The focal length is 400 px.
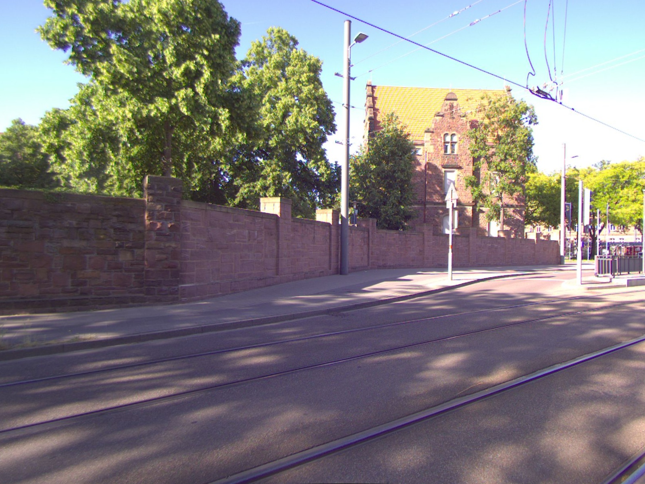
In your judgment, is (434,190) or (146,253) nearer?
(146,253)

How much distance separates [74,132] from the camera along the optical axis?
14.9m

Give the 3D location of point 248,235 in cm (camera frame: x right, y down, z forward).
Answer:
(-214, -19, 1176)

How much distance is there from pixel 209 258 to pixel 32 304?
142 inches

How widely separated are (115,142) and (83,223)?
819cm

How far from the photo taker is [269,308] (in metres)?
8.60

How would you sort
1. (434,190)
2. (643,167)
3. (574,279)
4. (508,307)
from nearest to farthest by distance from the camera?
(508,307), (574,279), (434,190), (643,167)

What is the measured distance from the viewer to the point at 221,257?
10765 mm

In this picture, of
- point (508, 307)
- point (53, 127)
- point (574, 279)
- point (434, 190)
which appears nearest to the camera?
point (508, 307)

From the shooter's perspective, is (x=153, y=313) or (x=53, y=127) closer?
(x=153, y=313)

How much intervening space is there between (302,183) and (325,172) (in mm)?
2636

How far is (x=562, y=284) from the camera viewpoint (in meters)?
14.8

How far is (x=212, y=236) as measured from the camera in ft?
34.0

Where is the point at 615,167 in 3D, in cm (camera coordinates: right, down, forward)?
(3583, -882, 4645)

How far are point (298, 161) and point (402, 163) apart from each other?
1196 cm

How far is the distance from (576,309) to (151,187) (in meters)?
10.3

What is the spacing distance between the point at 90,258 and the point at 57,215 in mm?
1001

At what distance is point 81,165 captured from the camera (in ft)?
49.1

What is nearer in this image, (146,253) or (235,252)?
(146,253)

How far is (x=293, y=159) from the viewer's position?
33300mm

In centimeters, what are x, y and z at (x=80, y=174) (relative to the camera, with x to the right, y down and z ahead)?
(-893, -238, 1533)

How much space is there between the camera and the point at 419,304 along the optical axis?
981 centimetres

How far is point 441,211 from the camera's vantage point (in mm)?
42669
